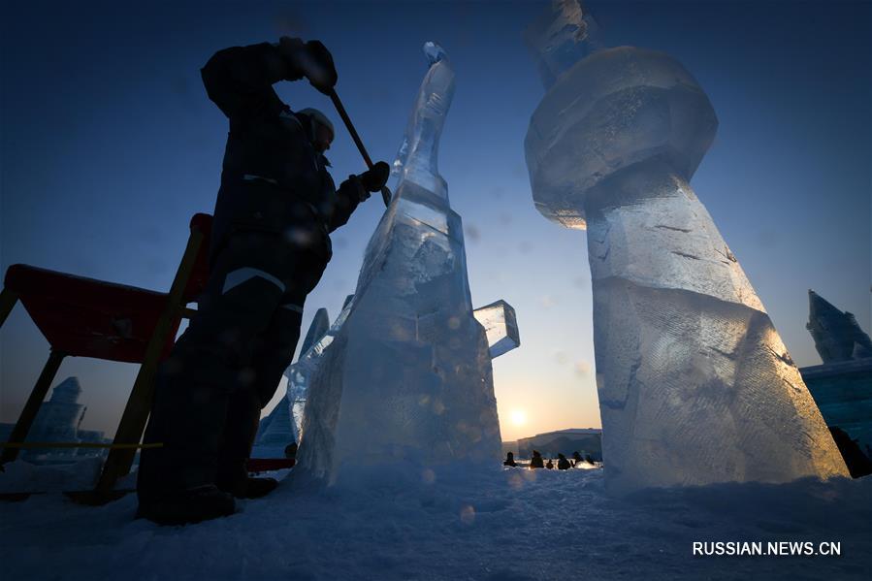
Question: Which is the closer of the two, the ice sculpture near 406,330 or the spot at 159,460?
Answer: spot at 159,460

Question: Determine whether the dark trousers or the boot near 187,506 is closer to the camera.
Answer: boot

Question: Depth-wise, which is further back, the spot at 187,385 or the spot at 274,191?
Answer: spot at 274,191

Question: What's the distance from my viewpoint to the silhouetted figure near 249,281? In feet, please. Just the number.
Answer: 4.7

